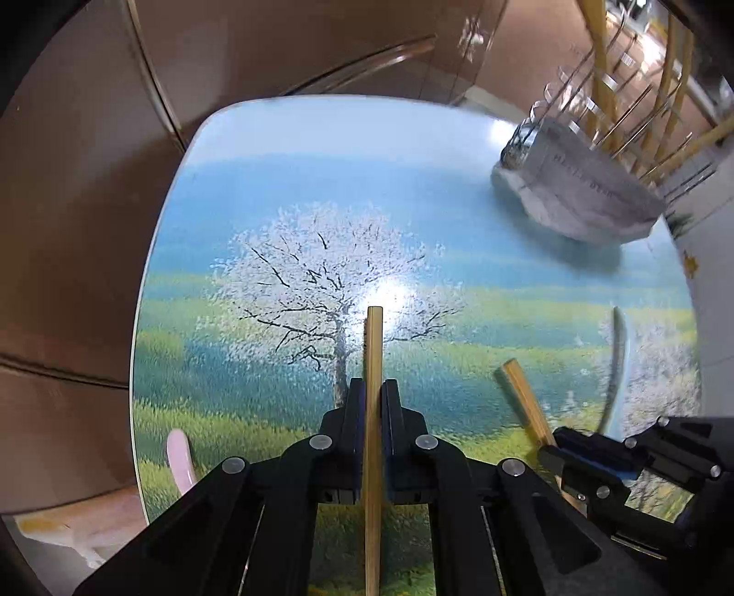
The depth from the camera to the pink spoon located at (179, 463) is 101 millimetres.
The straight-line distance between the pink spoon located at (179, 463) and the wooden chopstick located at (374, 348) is 118 millimetres.
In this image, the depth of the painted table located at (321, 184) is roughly 166 millimetres.
